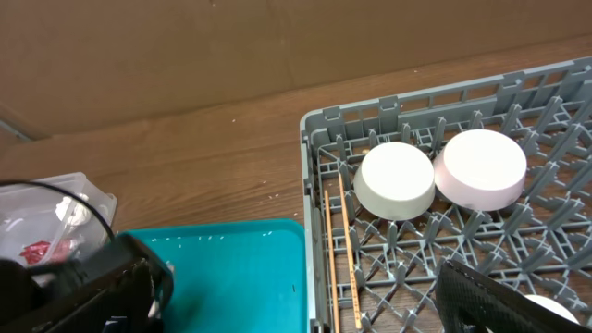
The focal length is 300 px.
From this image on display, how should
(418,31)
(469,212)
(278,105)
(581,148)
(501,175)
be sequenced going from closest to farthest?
(501,175), (469,212), (581,148), (418,31), (278,105)

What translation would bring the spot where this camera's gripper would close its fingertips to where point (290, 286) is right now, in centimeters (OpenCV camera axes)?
(-0.4, 15.1, 36.4)

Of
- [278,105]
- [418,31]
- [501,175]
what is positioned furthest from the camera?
[278,105]

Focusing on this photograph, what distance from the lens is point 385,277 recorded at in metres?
0.429

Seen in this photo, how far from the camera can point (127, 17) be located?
0.576 meters

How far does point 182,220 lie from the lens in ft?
1.923

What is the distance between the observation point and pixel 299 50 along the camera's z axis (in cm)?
63.1

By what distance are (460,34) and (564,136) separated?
0.930 ft

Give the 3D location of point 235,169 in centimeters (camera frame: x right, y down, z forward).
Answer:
(-12.0, 1.0, 62.5)

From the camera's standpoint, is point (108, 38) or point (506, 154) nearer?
point (506, 154)

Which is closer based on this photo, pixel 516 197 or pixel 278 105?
pixel 516 197

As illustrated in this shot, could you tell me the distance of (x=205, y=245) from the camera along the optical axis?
53.7cm

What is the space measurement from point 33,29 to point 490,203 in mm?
878

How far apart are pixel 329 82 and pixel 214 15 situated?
28.6cm

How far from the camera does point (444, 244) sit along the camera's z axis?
0.432 metres

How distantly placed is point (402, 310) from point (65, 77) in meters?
0.853

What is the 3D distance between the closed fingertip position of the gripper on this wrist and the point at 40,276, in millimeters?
290

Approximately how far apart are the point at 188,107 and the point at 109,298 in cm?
75.8

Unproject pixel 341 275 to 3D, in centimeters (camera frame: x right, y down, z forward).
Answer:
(7.2, 16.3, 44.4)

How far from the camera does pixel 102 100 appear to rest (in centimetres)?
76.2

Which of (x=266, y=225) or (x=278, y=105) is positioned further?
(x=278, y=105)

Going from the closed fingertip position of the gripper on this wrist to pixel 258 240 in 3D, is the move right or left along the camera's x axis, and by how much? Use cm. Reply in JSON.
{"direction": "left", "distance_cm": 6.0}

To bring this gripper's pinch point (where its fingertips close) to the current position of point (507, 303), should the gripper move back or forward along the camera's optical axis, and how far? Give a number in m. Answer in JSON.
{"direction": "back", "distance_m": 0.029}

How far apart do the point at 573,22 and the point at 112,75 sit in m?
0.969

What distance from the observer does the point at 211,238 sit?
1.782ft

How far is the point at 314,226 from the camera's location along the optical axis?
0.431 meters

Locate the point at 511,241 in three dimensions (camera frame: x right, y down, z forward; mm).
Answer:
(294, 104, 402)
